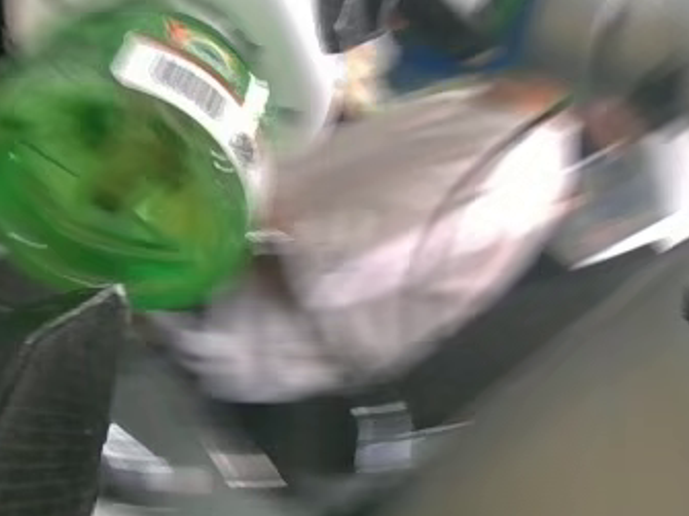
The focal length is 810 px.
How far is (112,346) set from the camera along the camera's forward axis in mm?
96

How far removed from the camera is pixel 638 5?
299 mm

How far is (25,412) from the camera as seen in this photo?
0.234 feet

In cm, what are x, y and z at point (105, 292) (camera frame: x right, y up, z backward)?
(-2.8, -0.4, -9.6)

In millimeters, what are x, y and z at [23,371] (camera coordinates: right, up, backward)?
(-29, -10, -72)

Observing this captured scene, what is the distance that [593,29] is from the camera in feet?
1.101

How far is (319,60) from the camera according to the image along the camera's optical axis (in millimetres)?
161

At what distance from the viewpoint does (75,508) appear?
0.085m

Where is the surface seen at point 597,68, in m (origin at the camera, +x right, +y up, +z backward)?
(0.106, 0.079, -0.338)

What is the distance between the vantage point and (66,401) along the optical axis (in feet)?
0.265

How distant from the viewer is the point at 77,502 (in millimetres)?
85

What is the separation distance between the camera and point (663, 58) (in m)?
0.302
